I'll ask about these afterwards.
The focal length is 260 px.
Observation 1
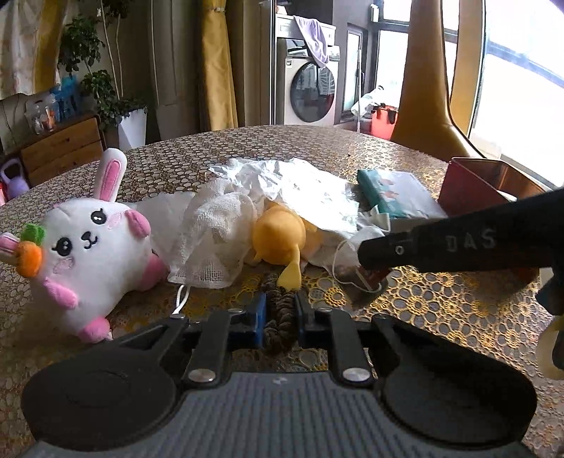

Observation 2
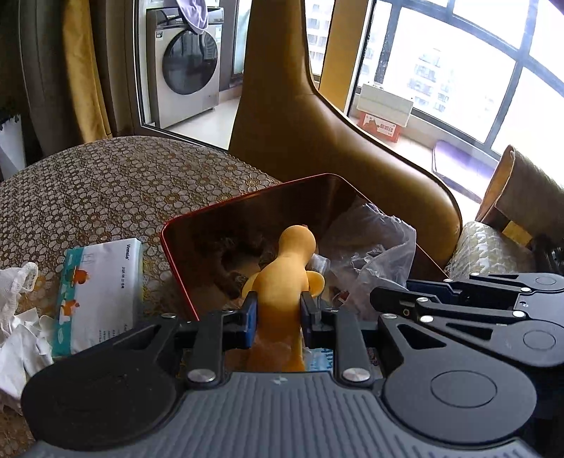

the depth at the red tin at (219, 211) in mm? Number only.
214
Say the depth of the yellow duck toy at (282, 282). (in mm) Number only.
146
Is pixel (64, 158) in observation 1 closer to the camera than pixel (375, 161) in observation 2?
No.
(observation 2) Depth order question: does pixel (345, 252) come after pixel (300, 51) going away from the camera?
No.
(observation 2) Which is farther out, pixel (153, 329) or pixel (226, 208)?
pixel (226, 208)
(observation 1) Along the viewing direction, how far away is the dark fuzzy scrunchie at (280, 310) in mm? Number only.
132
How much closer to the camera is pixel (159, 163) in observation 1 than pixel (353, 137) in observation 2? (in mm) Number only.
136
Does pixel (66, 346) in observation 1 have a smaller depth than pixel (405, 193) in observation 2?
Yes.
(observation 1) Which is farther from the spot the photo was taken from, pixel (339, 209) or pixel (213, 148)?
pixel (213, 148)
